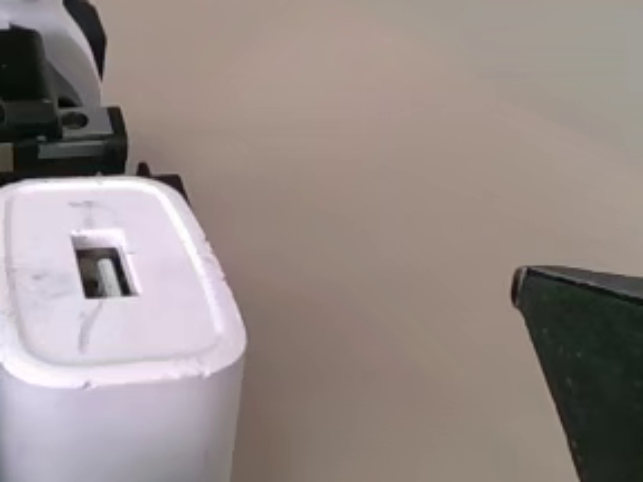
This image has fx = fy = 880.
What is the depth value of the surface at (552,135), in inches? Approximately 15.0 inches.
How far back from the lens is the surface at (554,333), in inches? I'd estimate 3.9 inches.
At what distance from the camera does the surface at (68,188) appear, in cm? The surface at (68,188) sits about 10.5 centimeters away.
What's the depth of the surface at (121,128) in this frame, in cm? Roughly 16.9 centimeters.
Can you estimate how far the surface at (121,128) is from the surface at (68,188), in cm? I get 6.6 centimeters.
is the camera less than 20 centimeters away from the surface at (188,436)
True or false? true
